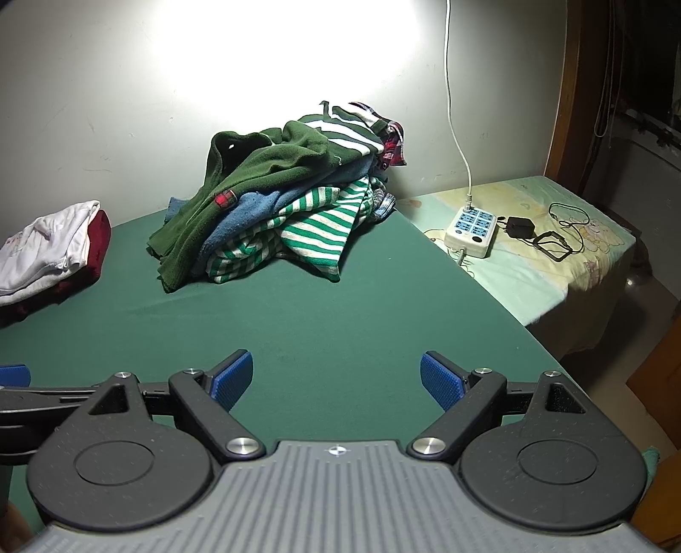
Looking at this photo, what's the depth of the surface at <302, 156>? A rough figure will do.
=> 0.39 m
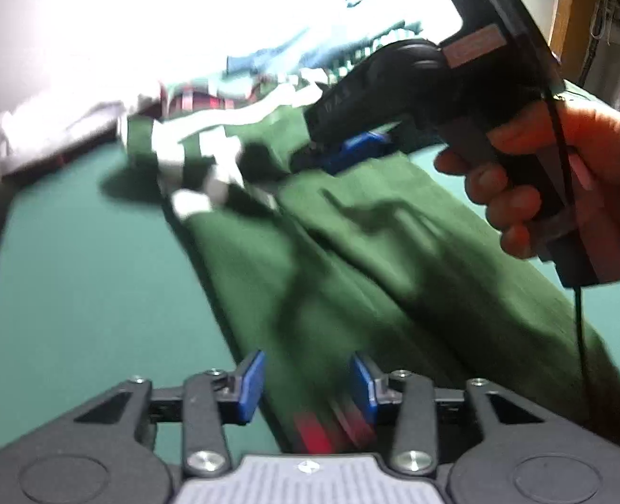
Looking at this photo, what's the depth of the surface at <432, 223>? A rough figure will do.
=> 0.26 m
